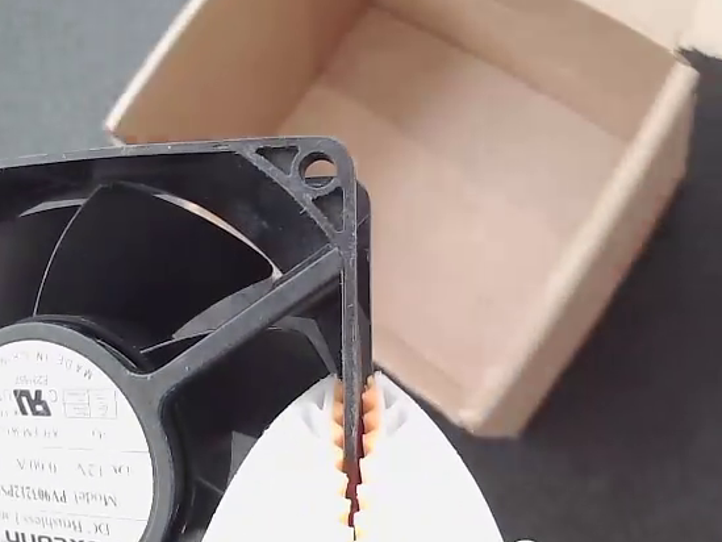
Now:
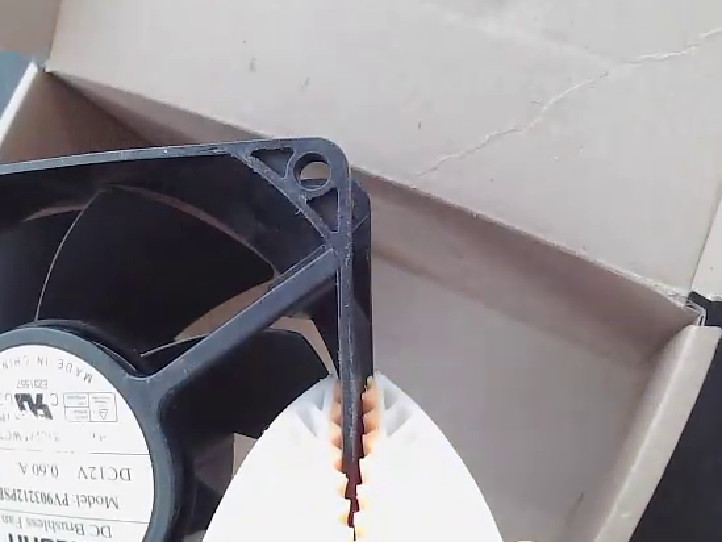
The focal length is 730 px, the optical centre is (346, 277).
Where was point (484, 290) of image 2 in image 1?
[569, 98]
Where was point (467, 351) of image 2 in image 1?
[552, 139]
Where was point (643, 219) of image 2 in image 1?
[663, 17]
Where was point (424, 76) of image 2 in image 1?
out of view
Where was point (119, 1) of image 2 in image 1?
out of view
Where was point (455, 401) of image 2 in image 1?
[540, 170]
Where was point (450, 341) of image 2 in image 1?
[541, 131]
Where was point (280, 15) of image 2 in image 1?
out of view
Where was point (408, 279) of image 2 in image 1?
[518, 88]
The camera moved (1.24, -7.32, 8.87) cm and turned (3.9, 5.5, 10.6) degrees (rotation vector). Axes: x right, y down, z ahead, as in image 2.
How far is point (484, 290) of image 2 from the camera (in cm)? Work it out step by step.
Same point in image 1: (569, 98)
Lens distortion: too large to triangulate
Estimated depth ≈ 21.0 cm
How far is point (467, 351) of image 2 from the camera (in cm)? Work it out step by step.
Same point in image 1: (552, 139)
Lens distortion: too large to triangulate
Estimated depth ≈ 21.6 cm
